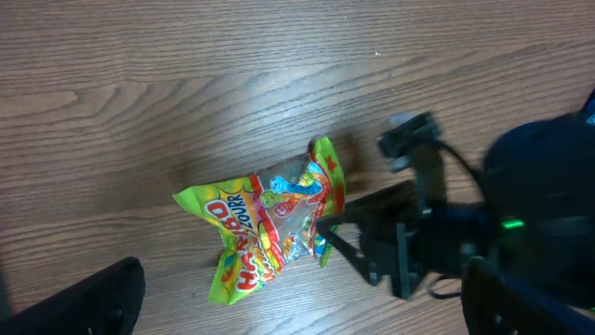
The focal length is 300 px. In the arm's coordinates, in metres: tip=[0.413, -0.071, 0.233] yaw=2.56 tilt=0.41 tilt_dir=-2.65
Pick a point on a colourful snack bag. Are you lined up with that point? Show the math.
Colourful snack bag: pixel (263, 207)
Where the gripper would land: (255, 182)
Error right in the image: about 0.007 m
Error up in the image: about -0.023 m
Image right, in the arm's axes = (cos(yaw), sin(yaw)) = (cos(2.56), sin(2.56)) = (-0.836, 0.549)
Image up, in the arm's axes = (-sin(yaw), cos(yaw)) = (-0.549, -0.836)
Move = error right * image right + error up * image up = 0.007 * (-0.836, 0.549) + (-0.023) * (-0.549, -0.836) = (0.007, 0.023) m
New position = tip + move = (0.413, -0.071) + (0.007, 0.023) = (0.420, -0.048) m
Distance to move = sqrt(0.007^2 + 0.023^2) = 0.024 m
Lined up (within 0.02 m)? 0.024 >= 0.02, so no
